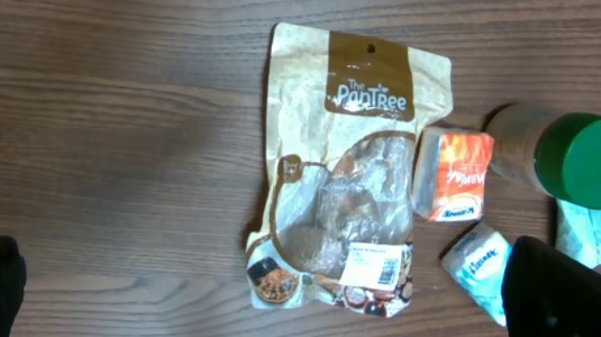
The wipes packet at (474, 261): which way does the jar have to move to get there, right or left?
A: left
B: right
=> A
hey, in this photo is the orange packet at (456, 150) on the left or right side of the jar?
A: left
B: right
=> A
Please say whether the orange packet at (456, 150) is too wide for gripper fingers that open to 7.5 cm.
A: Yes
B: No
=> B
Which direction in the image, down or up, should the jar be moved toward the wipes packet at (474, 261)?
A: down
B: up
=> A
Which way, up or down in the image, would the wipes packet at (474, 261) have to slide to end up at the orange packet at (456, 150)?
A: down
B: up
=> B
